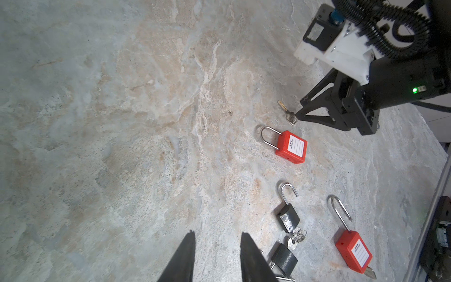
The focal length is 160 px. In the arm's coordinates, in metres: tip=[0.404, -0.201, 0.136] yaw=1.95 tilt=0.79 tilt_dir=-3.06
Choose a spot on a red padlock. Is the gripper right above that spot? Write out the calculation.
Red padlock: pixel (353, 249)
Going straight down, the gripper lands at: (188, 217)
Error right in the picture ≈ 0.267 m
Error up in the picture ≈ -0.053 m
Picture right, in the arm's axes = (cos(yaw), sin(yaw)) = (cos(1.95), sin(1.95)) = (-0.370, 0.929)
Picture up, in the arm's axes = (-sin(yaw), cos(yaw)) = (-0.929, -0.370)
Move = error right × picture right + error up × picture up = 0.267 × (-0.370, 0.929) + (-0.053) × (-0.929, -0.370) = (-0.050, 0.268) m
Goal = tip + move = (0.404, -0.201) + (-0.050, 0.268) = (0.354, 0.067) m
Length of the move = √((-0.050)² + 0.268²) = 0.273 m
Lined up (within 0.02 m)? 0.273 ≥ 0.02, so no
